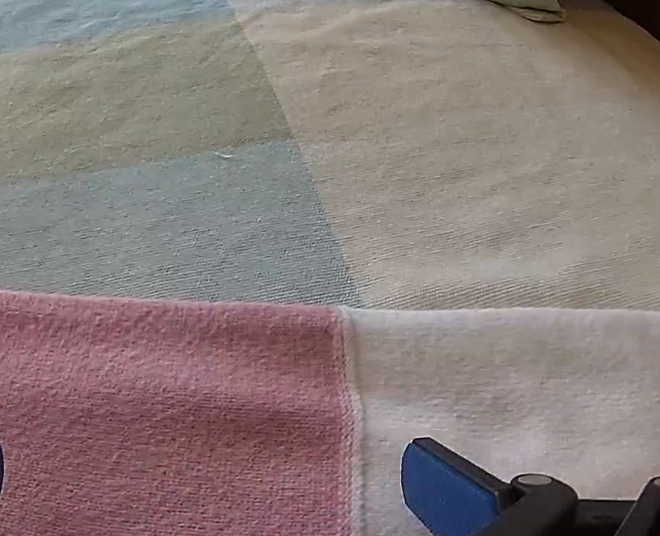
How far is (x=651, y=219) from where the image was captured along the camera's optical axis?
251 mm

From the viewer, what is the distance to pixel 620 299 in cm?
21.6

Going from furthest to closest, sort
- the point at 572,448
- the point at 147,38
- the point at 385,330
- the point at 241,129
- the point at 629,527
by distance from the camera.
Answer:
the point at 147,38 → the point at 241,129 → the point at 385,330 → the point at 572,448 → the point at 629,527

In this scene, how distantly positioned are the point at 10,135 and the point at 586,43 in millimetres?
348

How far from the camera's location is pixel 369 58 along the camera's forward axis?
31.8 centimetres

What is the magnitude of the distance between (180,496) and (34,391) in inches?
2.20

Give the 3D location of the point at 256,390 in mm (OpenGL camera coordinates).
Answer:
(-20, -35, -175)

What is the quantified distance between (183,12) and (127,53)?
59mm

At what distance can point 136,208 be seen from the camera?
22.9 cm

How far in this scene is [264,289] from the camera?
208mm

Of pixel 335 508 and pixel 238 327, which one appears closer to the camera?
pixel 335 508

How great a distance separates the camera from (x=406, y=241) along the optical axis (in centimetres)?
22.9

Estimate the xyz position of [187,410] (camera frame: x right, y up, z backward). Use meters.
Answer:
(-0.039, -0.040, -0.168)

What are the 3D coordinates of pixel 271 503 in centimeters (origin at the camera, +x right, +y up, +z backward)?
(-1.4, -6.1, -15.4)

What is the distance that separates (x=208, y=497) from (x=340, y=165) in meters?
0.15

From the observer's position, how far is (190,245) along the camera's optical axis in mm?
219

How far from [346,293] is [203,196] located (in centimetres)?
7.0

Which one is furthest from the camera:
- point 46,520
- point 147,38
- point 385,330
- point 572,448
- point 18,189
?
point 147,38

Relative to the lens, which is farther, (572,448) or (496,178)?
(496,178)

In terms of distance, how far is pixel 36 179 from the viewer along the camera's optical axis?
9.32 inches

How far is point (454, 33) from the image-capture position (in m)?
0.35

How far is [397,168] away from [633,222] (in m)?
0.11
